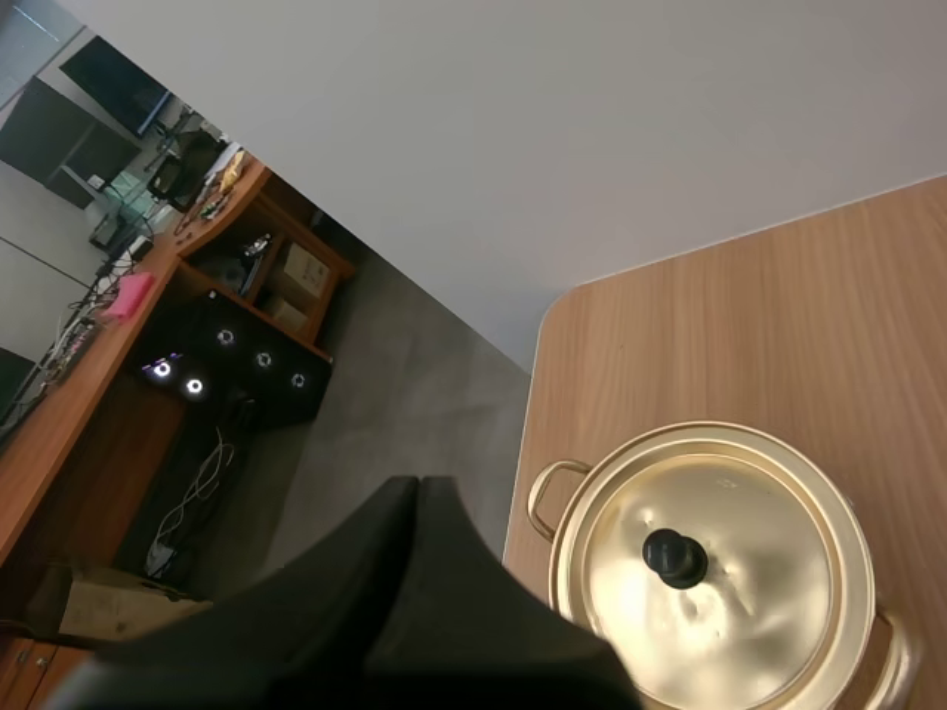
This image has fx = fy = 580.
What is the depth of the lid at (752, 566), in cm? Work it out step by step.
Physical size ≈ 17.5 cm
Edges: (554, 566), (869, 566)
Size in the image = 869 - 554 = 315 px
Distance from the camera = focal length · physical size / size in the image = 580 · 17.5 / 315 = 32.2 cm
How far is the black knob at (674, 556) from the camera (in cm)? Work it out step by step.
Physical size ≈ 3.2 cm
Edges: (651, 533), (698, 580)
Size in the image = √((698 - 651)² + (580 - 533)²) = 66 px
Distance from the camera = focal length · physical size / size in the image = 580 · 3.2 / 66 = 28.1 cm
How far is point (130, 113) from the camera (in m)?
2.842
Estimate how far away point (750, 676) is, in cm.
27.3
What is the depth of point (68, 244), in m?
2.847
